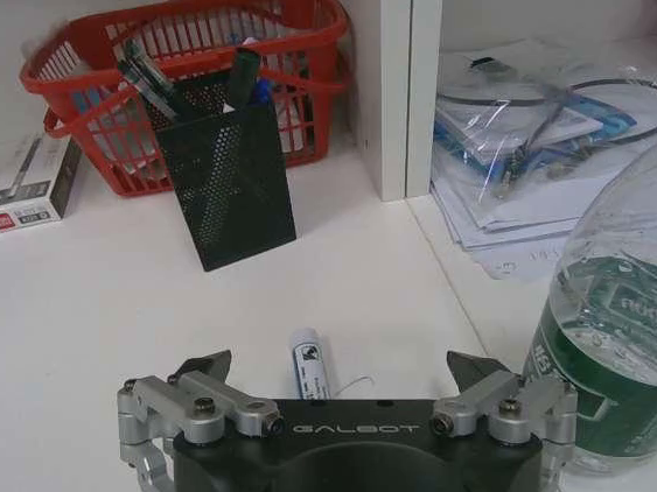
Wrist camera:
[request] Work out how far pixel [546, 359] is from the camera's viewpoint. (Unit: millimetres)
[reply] 179 mm
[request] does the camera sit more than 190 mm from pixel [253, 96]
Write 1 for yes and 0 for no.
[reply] 1
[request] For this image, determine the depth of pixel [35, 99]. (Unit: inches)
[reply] 19.3 in
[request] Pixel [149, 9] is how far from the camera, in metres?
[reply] 0.443 m
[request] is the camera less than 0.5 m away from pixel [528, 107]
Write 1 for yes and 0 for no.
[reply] 1
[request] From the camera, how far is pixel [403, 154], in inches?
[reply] 13.4 in
